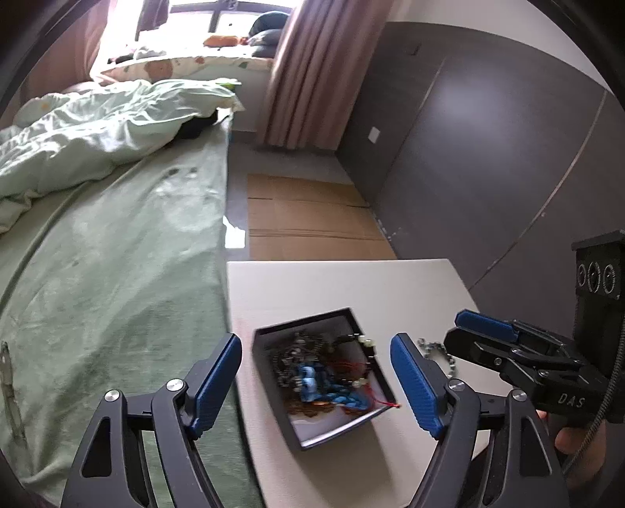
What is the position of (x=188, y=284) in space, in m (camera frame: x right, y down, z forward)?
(-0.160, 0.016, 0.275)

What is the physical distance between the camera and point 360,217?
1.26 metres

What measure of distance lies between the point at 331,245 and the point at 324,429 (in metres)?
0.90

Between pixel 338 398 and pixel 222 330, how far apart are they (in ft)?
0.49

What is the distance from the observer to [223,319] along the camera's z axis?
27.0 cm

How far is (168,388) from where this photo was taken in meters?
0.07

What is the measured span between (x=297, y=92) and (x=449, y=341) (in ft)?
5.12

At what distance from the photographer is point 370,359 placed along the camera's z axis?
0.22m

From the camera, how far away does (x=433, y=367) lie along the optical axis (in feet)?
0.27

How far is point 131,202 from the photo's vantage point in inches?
12.89

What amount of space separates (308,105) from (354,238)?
3.090 feet

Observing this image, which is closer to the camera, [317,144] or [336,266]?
[336,266]

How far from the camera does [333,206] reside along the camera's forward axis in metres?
1.26

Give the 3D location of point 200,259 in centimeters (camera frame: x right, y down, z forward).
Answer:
(-15.8, -1.7, 30.6)

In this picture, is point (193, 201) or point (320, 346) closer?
point (320, 346)

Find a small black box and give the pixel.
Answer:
(312, 440)

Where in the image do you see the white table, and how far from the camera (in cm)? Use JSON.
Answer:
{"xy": [350, 281], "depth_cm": 35.4}

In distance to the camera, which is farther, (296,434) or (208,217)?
(208,217)

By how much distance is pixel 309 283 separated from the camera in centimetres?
33.1
